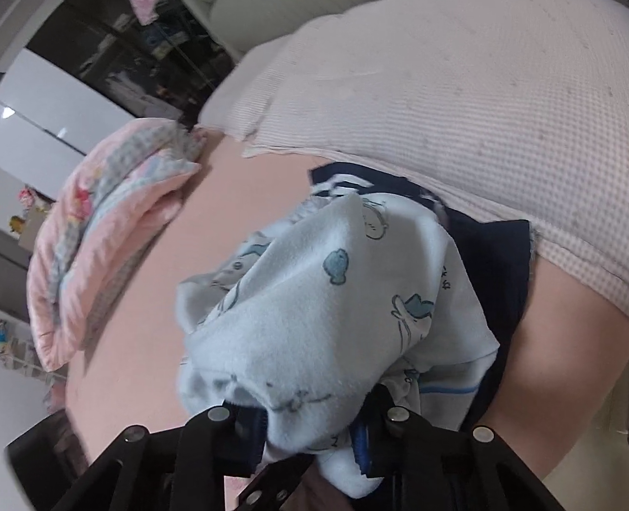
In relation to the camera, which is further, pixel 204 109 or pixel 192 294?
pixel 204 109

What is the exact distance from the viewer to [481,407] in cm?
12.1

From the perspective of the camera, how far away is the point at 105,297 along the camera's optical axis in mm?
702

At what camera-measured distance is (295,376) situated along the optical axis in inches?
2.95

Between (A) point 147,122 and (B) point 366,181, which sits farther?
(A) point 147,122

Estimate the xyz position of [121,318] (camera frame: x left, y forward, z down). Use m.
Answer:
(0.528, 0.627, 0.159)

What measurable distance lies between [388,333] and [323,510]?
0.429ft

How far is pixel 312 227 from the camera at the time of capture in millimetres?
93

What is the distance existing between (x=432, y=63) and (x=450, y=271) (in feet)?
0.847

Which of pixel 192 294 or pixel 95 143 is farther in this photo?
pixel 95 143

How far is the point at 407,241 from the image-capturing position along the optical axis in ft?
0.334

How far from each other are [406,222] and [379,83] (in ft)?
0.886

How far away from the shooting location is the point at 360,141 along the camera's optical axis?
292 millimetres

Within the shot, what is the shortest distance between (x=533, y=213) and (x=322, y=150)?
0.276m

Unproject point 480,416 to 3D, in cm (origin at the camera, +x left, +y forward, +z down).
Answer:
(-9.6, 12.0, 8.8)

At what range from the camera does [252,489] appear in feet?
0.311

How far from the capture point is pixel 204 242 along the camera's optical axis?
477mm
